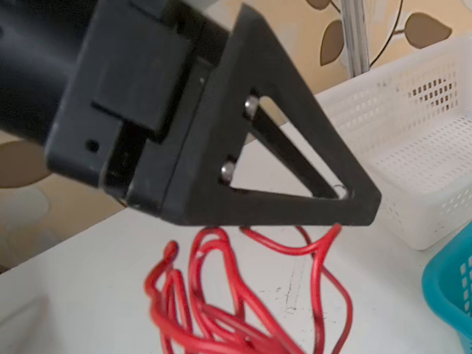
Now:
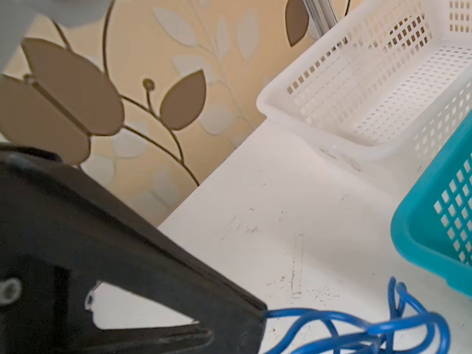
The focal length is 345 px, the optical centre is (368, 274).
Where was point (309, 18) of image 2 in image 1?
[344, 46]
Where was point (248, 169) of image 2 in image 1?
[256, 169]
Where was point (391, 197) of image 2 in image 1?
[400, 240]
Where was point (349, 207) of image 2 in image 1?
[357, 237]
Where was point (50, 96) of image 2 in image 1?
hidden
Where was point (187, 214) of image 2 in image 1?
hidden
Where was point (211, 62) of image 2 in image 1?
hidden
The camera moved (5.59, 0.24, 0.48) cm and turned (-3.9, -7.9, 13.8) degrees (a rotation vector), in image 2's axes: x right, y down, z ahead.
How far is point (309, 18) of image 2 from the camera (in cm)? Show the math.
Same point in image 1: (344, 46)
Lens distortion: small, but non-square pixels can throw off triangulation
Depth ≈ 70.3 cm
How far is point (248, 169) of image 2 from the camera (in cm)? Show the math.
Same point in image 1: (256, 169)
Lens distortion: small, but non-square pixels can throw off triangulation
Depth ≈ 56.6 cm
